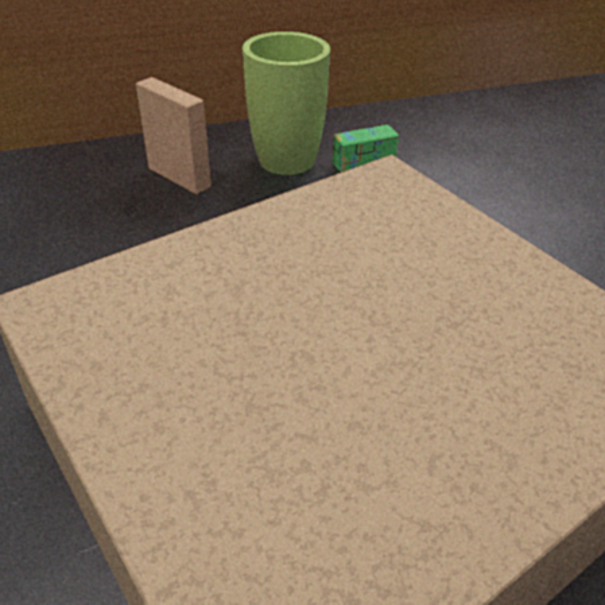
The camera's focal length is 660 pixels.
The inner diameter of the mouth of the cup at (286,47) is 58 mm.
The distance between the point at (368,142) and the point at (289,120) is 74 mm.
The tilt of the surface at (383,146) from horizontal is 90°.
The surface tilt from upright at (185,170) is 0°.
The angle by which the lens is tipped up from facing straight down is 48°.
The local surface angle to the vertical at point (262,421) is 90°.
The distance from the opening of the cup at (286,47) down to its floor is 96 mm.
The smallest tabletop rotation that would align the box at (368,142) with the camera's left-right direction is 22°.
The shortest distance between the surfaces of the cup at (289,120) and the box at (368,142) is 10 mm.
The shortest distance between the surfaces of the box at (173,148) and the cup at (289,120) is 43 mm.
